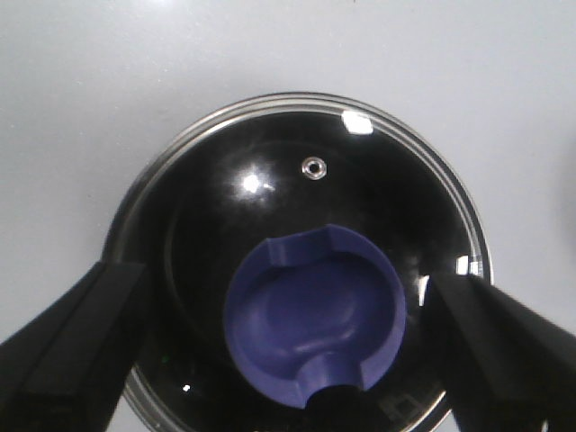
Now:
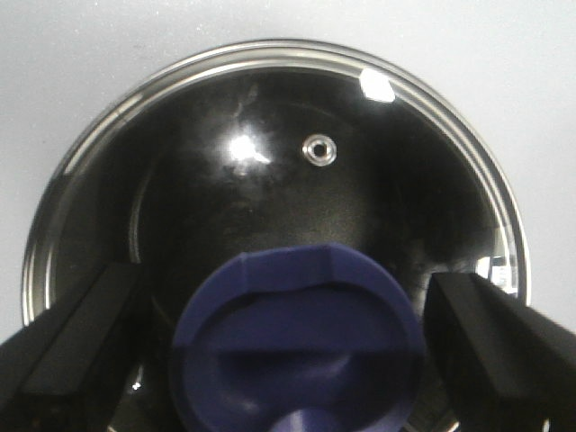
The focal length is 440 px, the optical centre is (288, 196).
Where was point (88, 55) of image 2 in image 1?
[121, 122]
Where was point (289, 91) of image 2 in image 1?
[287, 132]
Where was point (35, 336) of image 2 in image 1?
on the gripper
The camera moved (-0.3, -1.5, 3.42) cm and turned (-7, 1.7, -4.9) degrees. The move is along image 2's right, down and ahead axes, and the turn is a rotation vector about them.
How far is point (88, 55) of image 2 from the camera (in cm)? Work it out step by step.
In image 1: (121, 122)
Lens distortion: small
Without the rotation = (121, 122) rotated by (7, -1.7, 4.9) degrees = (110, 49)
Parallax in x = 110 − 88 = 22 px
Pixels from centre = 110 − 288 = -178 px
Depth = (focal length × move right − pixels from centre × move ahead) / parallax = (440 × (-0.3) − (-178) × 3.42) / 22 = (-132 − (-608.76)) / 22 = 476.76 / 22 = 21.7 cm
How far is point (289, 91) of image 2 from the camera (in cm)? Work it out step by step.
In image 1: (287, 132)
Lens distortion: small
Without the rotation = (287, 132) rotated by (7, -1.7, 4.9) degrees = (282, 75)
Parallax in y = 75 − 91 = -16 px
Pixels from centre = 75 − 196 = -121 px
Depth = (focal length × move down − pixels from centre × move ahead) / parallax = (440 × (-1.5) − (-121) × 3.42) / (-16) = (-660 − (-413.82)) / (-16) = -246.18 / (-16) = 15.4 cm
